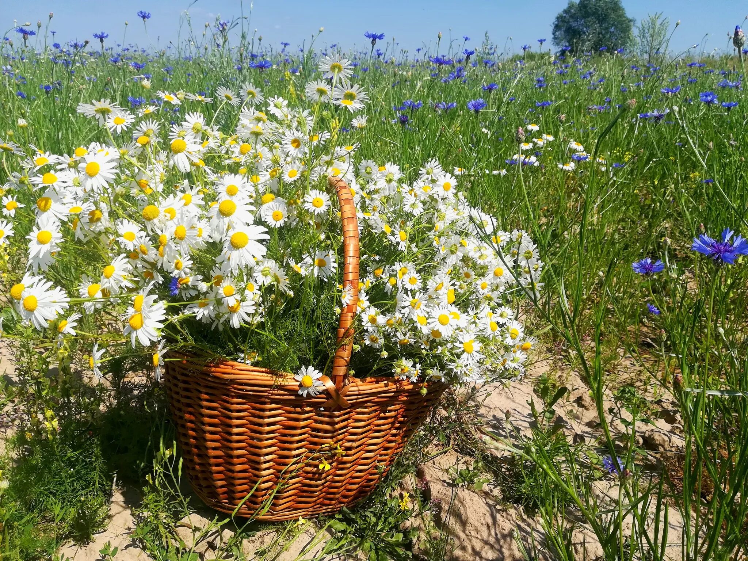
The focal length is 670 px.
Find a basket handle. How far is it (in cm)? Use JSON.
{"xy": [347, 281], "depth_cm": 67.2}
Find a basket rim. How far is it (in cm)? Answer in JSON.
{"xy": [286, 375], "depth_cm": 70.2}
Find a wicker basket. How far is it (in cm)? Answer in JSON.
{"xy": [291, 428], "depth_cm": 74.2}
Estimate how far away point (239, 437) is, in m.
0.733
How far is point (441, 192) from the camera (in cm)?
86.2
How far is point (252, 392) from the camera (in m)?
0.702
